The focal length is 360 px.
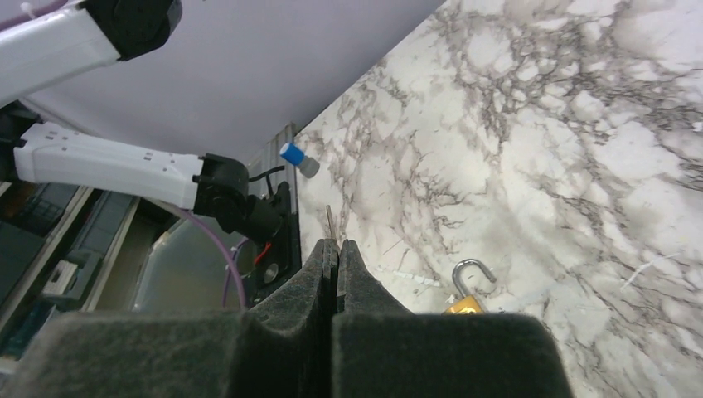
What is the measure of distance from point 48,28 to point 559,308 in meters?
0.494

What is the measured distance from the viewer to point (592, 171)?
0.953 feet

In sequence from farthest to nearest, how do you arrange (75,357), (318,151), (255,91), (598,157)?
(255,91) → (318,151) → (598,157) → (75,357)

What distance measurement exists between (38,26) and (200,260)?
492 mm

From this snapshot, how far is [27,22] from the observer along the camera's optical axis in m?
0.332

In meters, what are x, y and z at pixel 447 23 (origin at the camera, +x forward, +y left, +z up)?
(0.563, -0.148, 0.280)

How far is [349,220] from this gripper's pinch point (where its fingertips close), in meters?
0.322

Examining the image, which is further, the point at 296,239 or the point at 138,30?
the point at 296,239

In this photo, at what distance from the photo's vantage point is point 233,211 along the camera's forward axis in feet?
1.626

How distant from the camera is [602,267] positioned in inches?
9.88

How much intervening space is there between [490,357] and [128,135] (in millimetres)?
869

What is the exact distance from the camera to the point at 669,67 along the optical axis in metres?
0.292

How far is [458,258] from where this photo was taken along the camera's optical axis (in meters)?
0.333

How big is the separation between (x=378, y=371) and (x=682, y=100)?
35.9 cm

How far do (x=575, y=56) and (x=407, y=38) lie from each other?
326mm

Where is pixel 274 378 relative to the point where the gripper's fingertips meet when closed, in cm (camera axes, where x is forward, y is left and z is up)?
(-10.1, 0.5, -0.5)

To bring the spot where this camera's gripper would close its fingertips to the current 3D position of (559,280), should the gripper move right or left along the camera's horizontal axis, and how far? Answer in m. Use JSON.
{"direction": "right", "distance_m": 0.159}

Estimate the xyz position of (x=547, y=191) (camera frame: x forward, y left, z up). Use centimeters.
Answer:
(30.8, -16.7, 0.8)

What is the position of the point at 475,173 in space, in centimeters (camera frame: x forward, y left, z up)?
(37.1, -12.6, 2.8)

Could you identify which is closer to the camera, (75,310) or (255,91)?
(255,91)

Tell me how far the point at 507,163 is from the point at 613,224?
0.366 feet

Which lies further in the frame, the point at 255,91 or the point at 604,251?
the point at 255,91

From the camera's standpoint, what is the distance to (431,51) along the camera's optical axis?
1.807ft

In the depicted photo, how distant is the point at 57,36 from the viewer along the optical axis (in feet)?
1.093

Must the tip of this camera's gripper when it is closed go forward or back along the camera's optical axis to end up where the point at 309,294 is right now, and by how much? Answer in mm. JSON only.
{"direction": "back", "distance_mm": 62}

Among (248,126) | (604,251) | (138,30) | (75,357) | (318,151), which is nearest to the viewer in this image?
(75,357)

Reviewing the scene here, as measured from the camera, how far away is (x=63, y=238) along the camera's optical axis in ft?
6.633
